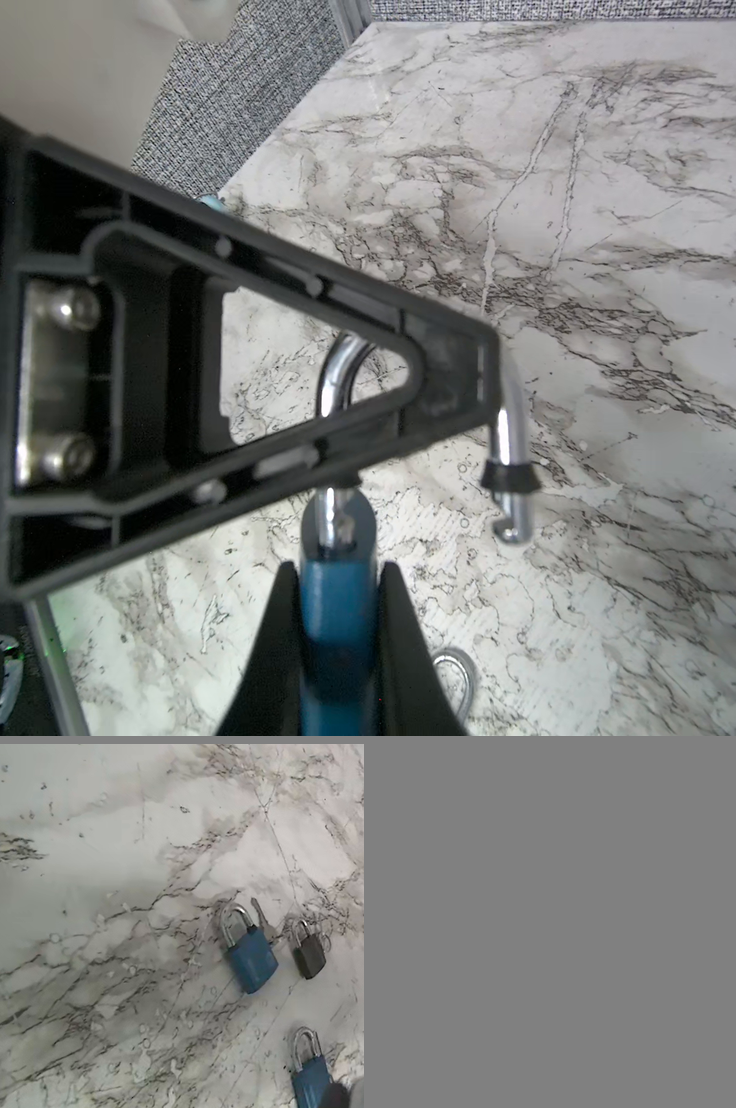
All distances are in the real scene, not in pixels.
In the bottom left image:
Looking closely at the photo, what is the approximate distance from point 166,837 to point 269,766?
166 millimetres

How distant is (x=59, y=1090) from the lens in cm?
27.6

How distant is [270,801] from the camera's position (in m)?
0.444

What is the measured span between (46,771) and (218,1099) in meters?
0.217

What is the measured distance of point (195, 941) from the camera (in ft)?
1.141

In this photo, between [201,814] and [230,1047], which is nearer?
[230,1047]

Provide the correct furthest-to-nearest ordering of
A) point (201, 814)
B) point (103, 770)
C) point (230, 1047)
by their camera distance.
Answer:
point (201, 814), point (230, 1047), point (103, 770)

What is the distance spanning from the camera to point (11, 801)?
11.25 inches

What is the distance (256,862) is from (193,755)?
0.100 meters

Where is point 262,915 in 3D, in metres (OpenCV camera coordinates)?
(0.068, -0.007, 0.401)

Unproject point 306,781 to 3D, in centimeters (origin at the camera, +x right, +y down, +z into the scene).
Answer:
(13.3, -15.1, 49.8)

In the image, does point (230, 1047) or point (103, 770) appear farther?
point (230, 1047)

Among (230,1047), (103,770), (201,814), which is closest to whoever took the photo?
(103,770)

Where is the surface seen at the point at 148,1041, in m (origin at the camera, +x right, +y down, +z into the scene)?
(-0.014, 0.062, 0.311)

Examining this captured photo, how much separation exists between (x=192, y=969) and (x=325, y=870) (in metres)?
0.219

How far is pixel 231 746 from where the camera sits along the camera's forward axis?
0.420 metres

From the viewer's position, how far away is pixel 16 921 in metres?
0.277

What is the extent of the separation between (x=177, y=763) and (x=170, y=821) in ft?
0.160

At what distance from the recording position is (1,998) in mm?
267

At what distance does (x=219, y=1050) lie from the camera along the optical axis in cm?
34.3

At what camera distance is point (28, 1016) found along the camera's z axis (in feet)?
0.895

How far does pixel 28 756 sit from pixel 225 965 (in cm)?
17.6

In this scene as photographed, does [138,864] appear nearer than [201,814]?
Yes
